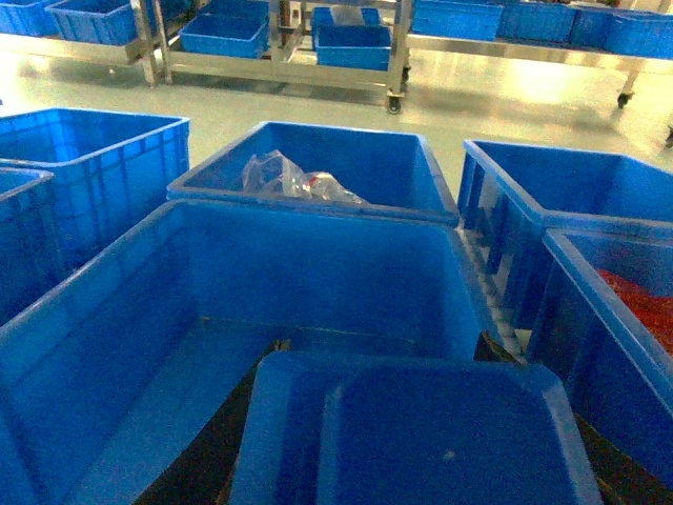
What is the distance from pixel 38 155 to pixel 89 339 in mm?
767

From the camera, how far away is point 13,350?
25.8 cm

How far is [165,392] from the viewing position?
43.1cm

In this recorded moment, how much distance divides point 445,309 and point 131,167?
582mm

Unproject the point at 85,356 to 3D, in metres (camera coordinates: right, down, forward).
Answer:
(-0.201, 0.072, 0.326)

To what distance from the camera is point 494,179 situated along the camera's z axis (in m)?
0.647

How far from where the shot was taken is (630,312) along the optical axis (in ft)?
1.066

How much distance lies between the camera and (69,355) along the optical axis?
12.10 inches

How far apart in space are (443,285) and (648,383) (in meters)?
0.192

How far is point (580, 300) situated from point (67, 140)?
41.07 inches

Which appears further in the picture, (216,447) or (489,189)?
(489,189)

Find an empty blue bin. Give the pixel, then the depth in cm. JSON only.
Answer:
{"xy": [209, 306], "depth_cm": 52.8}

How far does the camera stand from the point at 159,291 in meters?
0.436

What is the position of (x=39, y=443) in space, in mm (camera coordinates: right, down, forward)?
(-208, 123, 287)

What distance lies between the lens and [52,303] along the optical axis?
29.0 centimetres

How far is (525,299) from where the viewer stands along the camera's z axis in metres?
0.535

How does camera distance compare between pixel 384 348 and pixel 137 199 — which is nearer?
pixel 384 348

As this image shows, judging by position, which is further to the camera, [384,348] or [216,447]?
[384,348]
